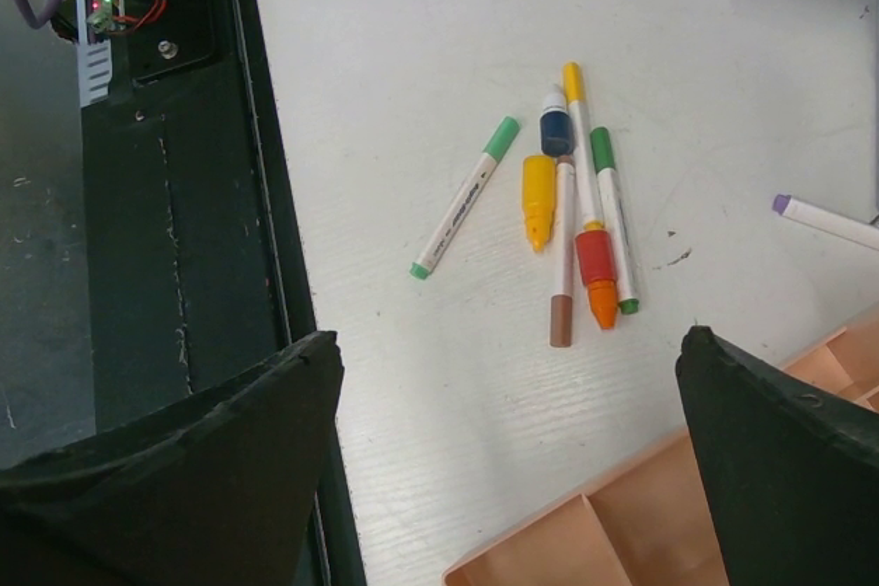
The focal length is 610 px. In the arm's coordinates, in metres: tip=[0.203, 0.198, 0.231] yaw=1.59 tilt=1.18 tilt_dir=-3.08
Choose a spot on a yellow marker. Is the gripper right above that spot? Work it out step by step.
Yellow marker: pixel (540, 163)
Where the gripper would land: (558, 410)
Gap right in the picture: about -0.006 m
Gap up in the picture: about 0.152 m
Picture right, in the arm's axes = (cos(yaw), sin(yaw)) = (cos(1.59), sin(1.59)) = (-0.019, 1.000)
Picture up, in the arm's axes = (-sin(yaw), cos(yaw)) = (-1.000, -0.019)
Move = gap right * picture right + gap up * picture up = -0.006 * (-0.019, 1.000) + 0.152 * (-1.000, -0.019) = (-0.152, -0.009) m
Goal = tip + move = (0.203, 0.198) + (-0.152, -0.009) = (0.051, 0.189) m
Distance to move = sqrt((-0.152)^2 + (-0.009)^2) = 0.152 m
Lined up (within 0.02 m)? 0.152 >= 0.02, so no
